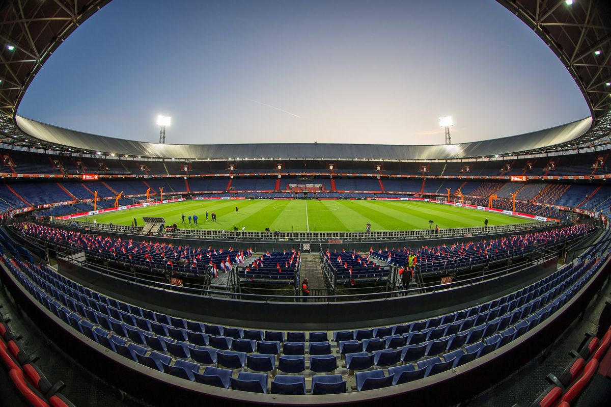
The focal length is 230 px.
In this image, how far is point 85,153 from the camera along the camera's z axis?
177 feet

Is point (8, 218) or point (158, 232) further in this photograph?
point (8, 218)

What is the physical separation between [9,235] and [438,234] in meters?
38.9

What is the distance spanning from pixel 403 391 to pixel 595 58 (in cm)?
2405

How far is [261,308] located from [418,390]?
229 inches

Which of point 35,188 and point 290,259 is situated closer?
point 290,259

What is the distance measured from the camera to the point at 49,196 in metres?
43.7

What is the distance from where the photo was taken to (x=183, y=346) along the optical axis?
5340mm

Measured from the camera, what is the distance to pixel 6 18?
11891mm

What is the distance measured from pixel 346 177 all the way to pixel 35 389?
74515 millimetres

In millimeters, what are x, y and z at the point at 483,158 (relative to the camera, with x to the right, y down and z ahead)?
(48626, -12209, 62500)

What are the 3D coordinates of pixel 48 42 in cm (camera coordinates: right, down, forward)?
(-1652, -1033, 1473)

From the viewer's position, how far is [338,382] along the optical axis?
13.5ft

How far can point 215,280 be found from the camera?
11883mm

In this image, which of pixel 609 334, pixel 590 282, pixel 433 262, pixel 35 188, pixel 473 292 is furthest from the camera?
pixel 35 188

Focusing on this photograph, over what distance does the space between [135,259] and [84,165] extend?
60383mm

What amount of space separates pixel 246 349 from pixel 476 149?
80681 millimetres

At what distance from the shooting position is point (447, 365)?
4.44 m

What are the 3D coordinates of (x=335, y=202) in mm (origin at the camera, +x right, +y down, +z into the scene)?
(6574, -112, 50625)

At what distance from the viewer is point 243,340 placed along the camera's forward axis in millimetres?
5727

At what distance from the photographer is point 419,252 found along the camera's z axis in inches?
635

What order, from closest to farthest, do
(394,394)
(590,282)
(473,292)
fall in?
(394,394) < (590,282) < (473,292)

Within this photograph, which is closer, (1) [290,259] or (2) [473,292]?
(2) [473,292]
